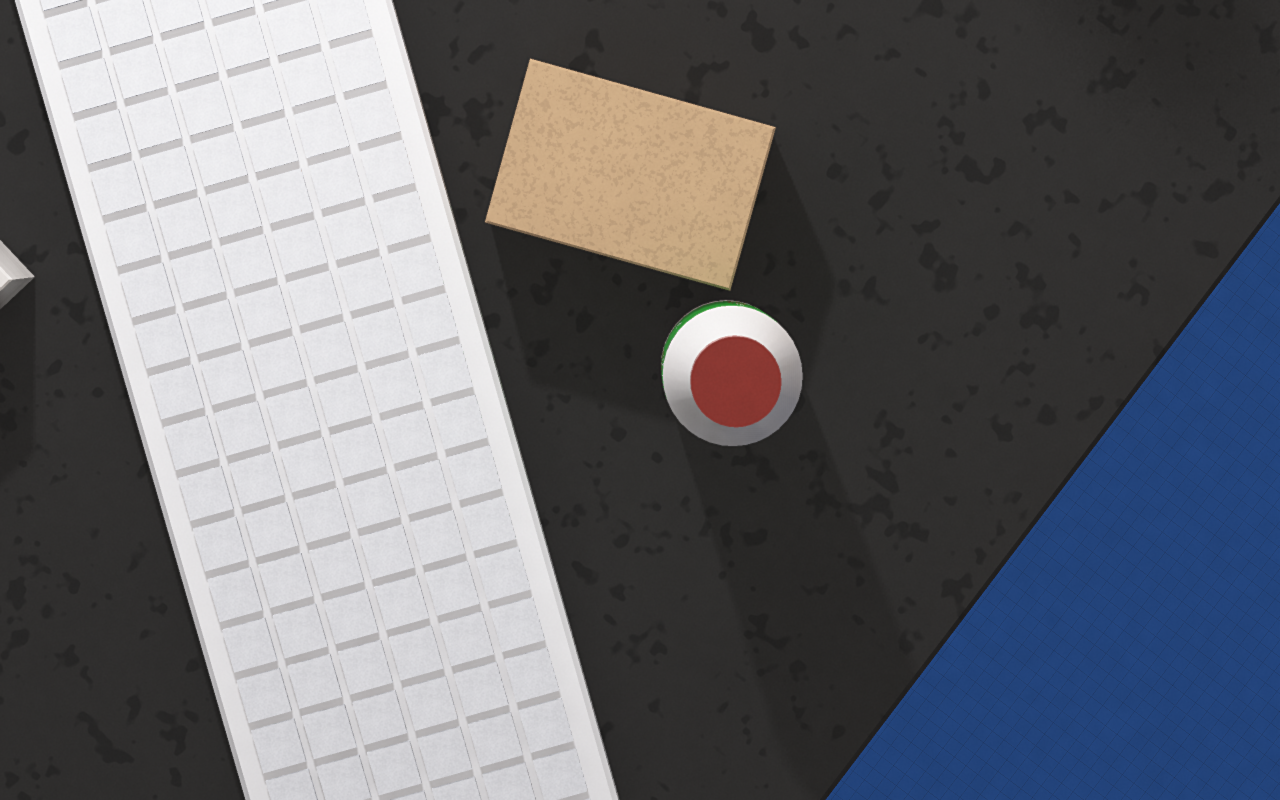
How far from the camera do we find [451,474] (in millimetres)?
1362

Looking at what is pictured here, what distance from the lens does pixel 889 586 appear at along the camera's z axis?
137.8 centimetres

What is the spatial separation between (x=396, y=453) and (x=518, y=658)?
3.39 inches

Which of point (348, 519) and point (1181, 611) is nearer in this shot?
point (348, 519)

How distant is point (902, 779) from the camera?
90.59 inches

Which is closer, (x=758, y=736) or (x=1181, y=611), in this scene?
(x=758, y=736)

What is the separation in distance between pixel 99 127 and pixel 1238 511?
1106mm

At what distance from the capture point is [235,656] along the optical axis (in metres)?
1.362

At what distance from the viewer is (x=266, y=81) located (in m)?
1.351

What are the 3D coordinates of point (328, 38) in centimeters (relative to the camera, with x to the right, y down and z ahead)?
(-11.1, -12.9, 135.1)

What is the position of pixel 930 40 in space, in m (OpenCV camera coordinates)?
(0.105, -0.130, 1.368)

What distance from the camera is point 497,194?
4.338 feet

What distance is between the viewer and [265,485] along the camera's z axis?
4.458 ft

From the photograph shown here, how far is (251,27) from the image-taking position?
4.430 ft

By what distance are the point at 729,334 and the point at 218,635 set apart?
9.24 inches

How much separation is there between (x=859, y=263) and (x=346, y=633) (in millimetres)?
229
